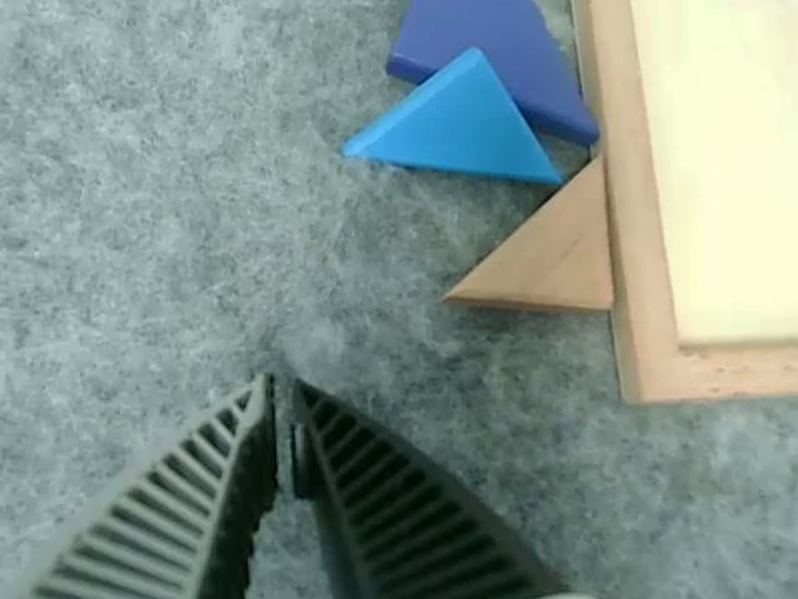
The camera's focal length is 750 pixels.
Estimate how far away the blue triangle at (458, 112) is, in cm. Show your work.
Physical size ≈ 2.3 cm
Edge pixels: (451, 170), (466, 52)
Apparent size = √((466 − 451)² + (170 − 52)²) = 119 px
Distance from the camera = focal length × physical size ÷ apparent size = 750 × 2.3 ÷ 119 = 14.5 cm
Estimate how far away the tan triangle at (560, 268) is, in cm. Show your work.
Physical size ≈ 2.3 cm
Edge pixels: (522, 225), (599, 310)
Apparent size = √((599 − 522)² + (310 − 225)²) = 115 px
Distance from the camera = focal length × physical size ÷ apparent size = 750 × 2.3 ÷ 115 = 15.0 cm
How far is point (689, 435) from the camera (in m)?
0.152
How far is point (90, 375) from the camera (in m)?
0.143
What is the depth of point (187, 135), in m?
0.154
